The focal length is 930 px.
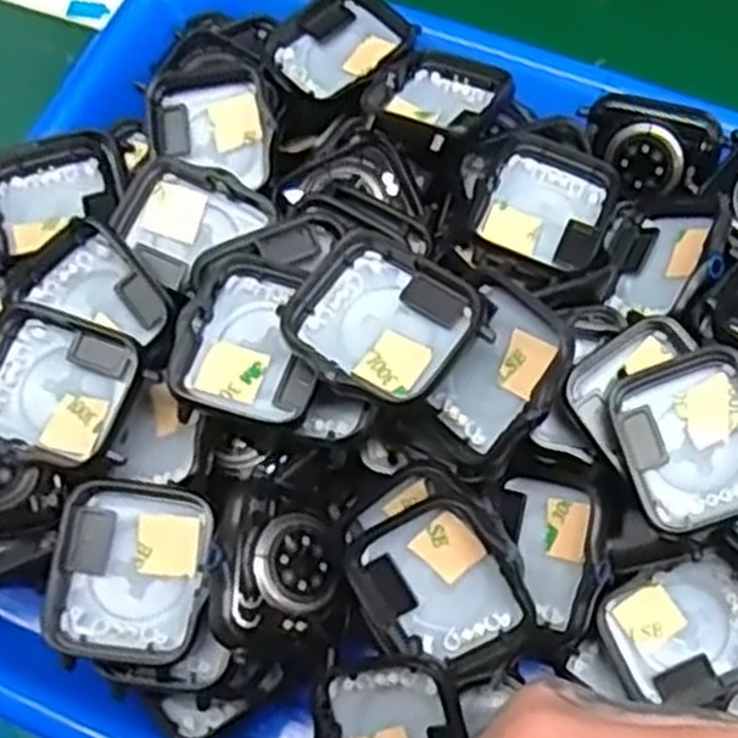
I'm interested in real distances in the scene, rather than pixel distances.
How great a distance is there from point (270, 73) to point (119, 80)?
5.7 centimetres

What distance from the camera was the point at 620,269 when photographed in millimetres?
282

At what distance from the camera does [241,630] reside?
225 millimetres

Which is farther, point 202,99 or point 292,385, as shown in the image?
point 202,99

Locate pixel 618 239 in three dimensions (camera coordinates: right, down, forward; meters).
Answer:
(0.077, -0.040, 0.284)

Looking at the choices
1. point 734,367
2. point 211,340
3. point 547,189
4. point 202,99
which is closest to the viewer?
point 734,367

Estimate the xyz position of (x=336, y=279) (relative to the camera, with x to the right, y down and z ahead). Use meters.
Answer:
(-0.007, -0.022, 0.242)

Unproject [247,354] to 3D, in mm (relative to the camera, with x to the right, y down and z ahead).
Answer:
(-31, -3, 250)

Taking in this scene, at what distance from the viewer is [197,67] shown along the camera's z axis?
0.310 m

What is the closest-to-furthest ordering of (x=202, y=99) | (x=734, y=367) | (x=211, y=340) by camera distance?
(x=734, y=367) < (x=211, y=340) < (x=202, y=99)

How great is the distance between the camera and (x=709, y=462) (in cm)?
22.6

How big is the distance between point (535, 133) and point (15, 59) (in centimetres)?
23.0

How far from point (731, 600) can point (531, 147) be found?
5.64 inches

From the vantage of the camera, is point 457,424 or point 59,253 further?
point 59,253

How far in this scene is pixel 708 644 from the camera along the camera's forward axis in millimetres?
238

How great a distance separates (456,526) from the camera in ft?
0.757

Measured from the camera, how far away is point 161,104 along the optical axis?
0.992 feet

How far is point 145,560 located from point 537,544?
0.333 feet

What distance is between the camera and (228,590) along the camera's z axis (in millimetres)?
225

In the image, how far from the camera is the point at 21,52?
0.404 metres

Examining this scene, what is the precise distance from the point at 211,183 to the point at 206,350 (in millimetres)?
60

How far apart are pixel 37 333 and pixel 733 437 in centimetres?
18.4

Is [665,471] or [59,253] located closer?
[665,471]
